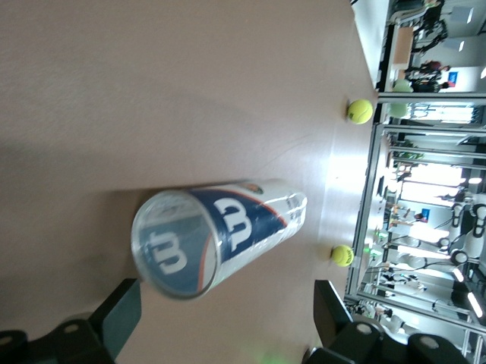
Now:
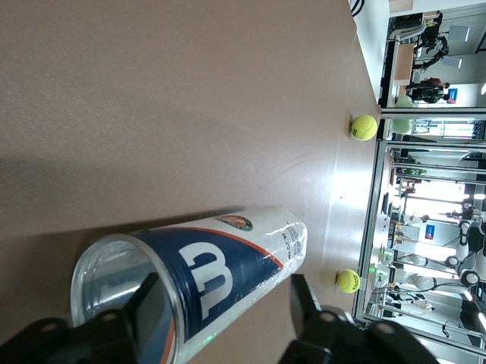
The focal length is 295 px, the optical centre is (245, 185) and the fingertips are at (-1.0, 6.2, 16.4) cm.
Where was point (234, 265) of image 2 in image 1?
[252, 216]
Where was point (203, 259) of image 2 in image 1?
[230, 210]
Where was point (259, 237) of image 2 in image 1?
[269, 200]
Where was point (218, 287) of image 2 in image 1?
[241, 230]
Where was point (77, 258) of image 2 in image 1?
[138, 208]
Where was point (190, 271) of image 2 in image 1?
[222, 217]
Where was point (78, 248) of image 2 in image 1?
[138, 201]
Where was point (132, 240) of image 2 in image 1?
[181, 194]
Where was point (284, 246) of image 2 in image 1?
[287, 211]
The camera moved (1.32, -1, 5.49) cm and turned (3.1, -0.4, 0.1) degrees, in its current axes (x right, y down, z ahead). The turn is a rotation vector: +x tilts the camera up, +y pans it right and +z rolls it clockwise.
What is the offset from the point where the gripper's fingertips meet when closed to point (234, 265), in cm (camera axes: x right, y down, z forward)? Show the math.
Same point in image 1: (252, 216)
Lens distortion: small
Without the rotation = (252, 216) rotated by (-3.1, 0.4, -0.1) degrees = (254, 232)
Parallax in y = 232 - 265 = -33 px
Pixels from centre = 232 - 185 = 47 px
Depth = (focal length * move down - pixels from centre * move ahead) / parallax = (295 * (-1) - 47 * 5.49) / (-33) = (-295 - 258.03) / (-33) = -553.03 / (-33) = 16.8 cm
Right of the camera = (x - centre x) * depth / focal length = (234 - 245) * 16.8 / 295 = -0.6 cm
Down from the camera = (y - centre y) * depth / focal length = (265 - 185) * 16.8 / 295 = 4.6 cm
Offset = (right, down, depth) - fingertips = (-0.6, 4.6, 16.8) - (-1.0, 6.2, 16.4) = (0.4, -1.6, 0.4) cm
Between the fingers? maybe
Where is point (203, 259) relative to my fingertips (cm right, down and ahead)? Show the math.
Same point in image 1: (230, 210)
Lens distortion: small
Without the rotation = (230, 210) rotated by (-3.1, 0.4, -0.1) degrees = (232, 226)
Parallax in y = 226 - 259 = -33 px
Pixels from centre = 226 - 185 = 41 px
Depth = (focal length * move down - pixels from centre * move ahead) / parallax = (295 * (-1) - 41 * 5.49) / (-33) = (-295 - 225.09) / (-33) = -520.09 / (-33) = 15.8 cm
Right of the camera = (x - centre x) * depth / focal length = (203 - 245) * 15.8 / 295 = -2.2 cm
Down from the camera = (y - centre y) * depth / focal length = (259 - 185) * 15.8 / 295 = 4.0 cm
Offset = (right, down, depth) - fingertips = (-2.2, 4.0, 15.8) - (-1.0, 6.2, 16.4) = (-1.2, -2.2, -0.6) cm
Between the fingers? no
